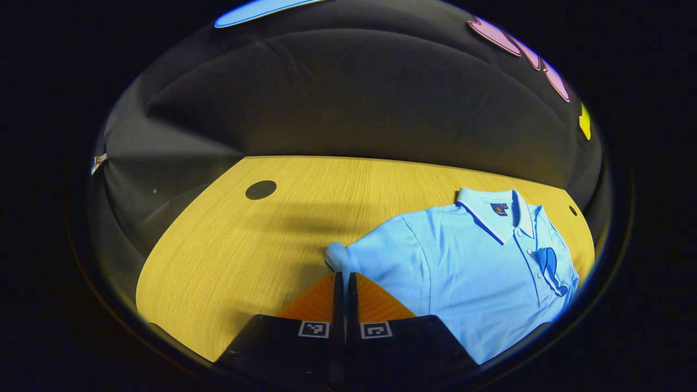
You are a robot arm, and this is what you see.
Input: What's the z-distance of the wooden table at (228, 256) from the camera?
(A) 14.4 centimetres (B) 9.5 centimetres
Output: A
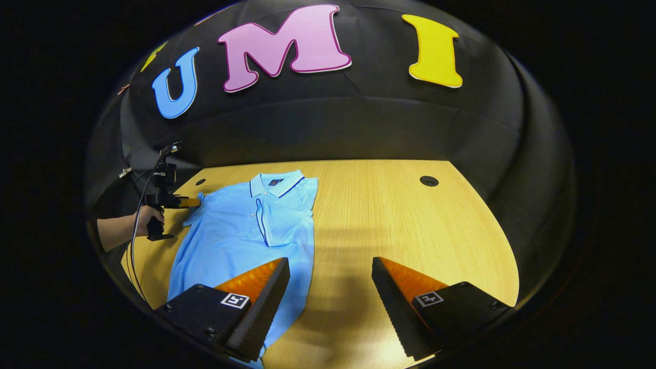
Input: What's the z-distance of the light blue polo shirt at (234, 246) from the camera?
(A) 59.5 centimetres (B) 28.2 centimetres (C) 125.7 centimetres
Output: B
